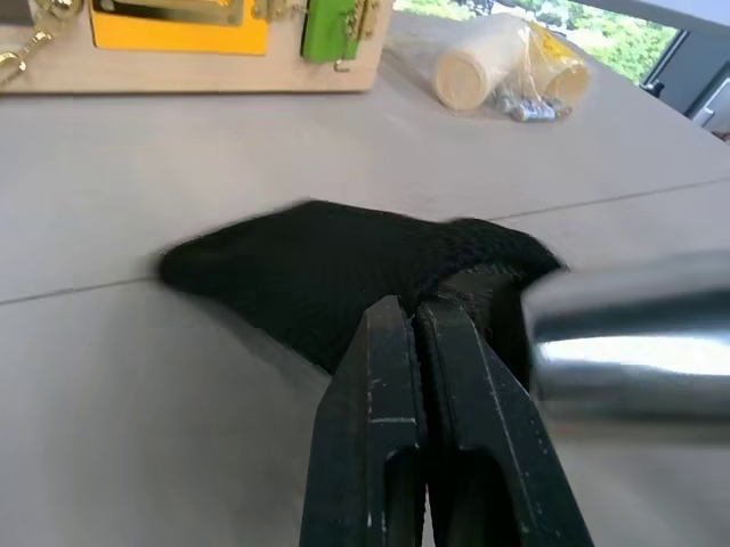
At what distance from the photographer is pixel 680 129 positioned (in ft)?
1.74

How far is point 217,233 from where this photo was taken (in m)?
0.21

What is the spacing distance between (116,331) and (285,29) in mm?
214

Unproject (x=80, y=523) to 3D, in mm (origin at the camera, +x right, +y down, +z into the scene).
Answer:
(-78, 69, 124)

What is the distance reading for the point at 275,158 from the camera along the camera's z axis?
0.877ft

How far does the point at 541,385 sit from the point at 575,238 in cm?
22.8

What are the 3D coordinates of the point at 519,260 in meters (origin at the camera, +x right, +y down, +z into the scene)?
(0.040, -0.004, 0.116)

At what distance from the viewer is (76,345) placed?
159mm

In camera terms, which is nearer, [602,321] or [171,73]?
[602,321]

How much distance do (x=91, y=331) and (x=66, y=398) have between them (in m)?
0.03

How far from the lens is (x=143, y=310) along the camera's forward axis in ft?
0.58

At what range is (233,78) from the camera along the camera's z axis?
0.29 meters

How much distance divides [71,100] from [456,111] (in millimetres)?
279

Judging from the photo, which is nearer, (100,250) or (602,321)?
(602,321)

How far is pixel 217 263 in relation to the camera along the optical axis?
0.18 meters

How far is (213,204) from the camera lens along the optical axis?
22.8cm

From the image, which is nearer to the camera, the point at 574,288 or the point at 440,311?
the point at 440,311

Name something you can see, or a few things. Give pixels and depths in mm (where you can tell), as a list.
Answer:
- pouch (342, 268)
- cup (629, 341): 96 mm
